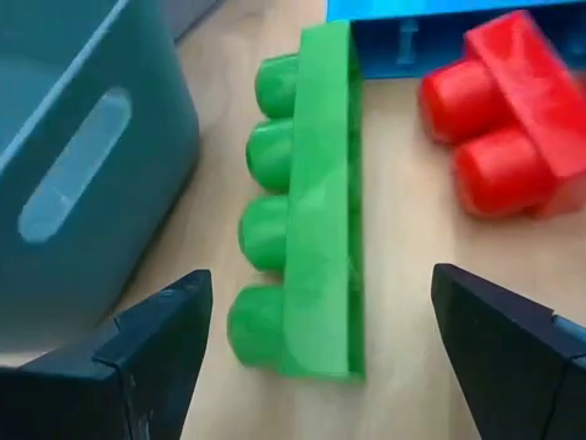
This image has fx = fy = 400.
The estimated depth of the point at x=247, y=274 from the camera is 5.9 inches.
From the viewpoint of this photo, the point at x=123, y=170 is 5.1 inches away.
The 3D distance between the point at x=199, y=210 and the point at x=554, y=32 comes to 6.0 inches.
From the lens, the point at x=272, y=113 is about 6.2 inches away.
